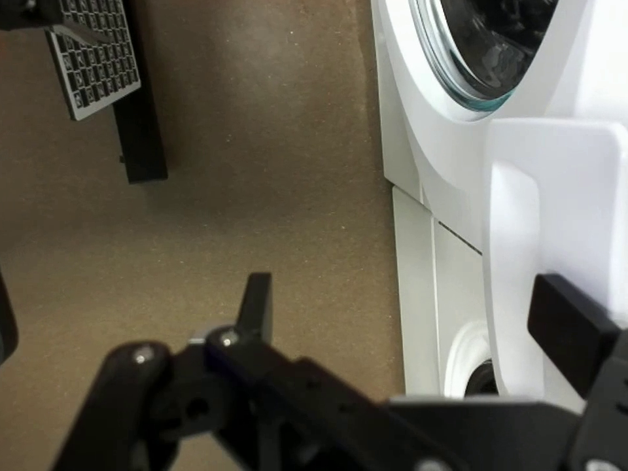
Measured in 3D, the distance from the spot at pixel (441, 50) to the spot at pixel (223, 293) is 0.733 m.
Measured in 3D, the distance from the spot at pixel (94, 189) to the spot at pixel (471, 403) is 1.002 m.
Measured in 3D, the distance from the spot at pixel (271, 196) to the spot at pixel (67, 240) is 0.430 m.
